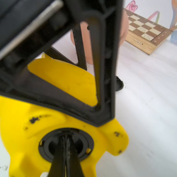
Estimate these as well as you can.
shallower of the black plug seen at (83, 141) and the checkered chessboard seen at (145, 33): black plug
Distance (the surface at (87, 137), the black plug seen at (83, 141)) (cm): 0.5
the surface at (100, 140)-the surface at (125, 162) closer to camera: surface at (100, 140)
